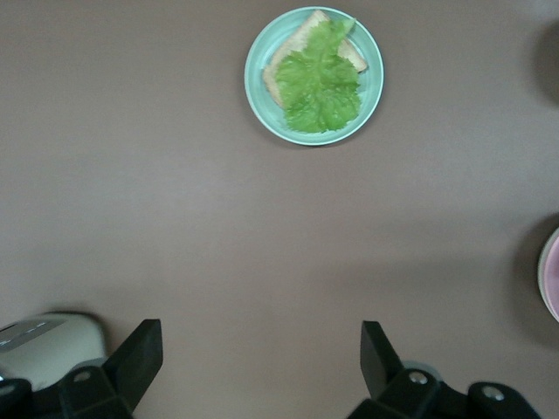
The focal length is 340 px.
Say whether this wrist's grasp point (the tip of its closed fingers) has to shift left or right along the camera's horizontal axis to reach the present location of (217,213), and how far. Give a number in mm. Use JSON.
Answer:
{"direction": "left", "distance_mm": 90}

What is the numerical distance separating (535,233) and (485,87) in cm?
23.0

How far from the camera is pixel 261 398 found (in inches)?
20.96

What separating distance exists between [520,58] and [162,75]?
1.753 ft

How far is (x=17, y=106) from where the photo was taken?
532 mm

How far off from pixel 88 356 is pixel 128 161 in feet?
0.971

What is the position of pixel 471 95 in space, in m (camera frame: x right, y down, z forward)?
(0.280, -0.174, 0.497)

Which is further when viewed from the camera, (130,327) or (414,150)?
(130,327)

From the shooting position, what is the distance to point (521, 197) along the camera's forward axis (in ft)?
1.639

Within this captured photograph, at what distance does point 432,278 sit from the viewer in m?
0.511

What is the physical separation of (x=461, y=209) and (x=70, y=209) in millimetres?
608

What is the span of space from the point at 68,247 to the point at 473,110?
66.1 centimetres

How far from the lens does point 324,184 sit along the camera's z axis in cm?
51.3

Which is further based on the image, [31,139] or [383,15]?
[31,139]

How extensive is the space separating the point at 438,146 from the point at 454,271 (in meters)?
0.190

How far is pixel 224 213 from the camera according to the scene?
1.716 ft

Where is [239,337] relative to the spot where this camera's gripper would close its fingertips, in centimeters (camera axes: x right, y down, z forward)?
(-5.6, 13.2, 36.5)

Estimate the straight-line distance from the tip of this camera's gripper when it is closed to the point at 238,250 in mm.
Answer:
364

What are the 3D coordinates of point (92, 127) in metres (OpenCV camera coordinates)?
(-0.299, -0.136, 0.528)

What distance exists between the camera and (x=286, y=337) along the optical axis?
0.525 m

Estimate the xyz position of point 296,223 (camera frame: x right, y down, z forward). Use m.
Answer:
(0.022, 0.015, 0.518)

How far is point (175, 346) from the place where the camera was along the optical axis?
537 millimetres

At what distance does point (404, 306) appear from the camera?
515 mm

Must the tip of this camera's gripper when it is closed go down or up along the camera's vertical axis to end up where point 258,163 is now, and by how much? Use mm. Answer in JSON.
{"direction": "up", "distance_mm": 138}
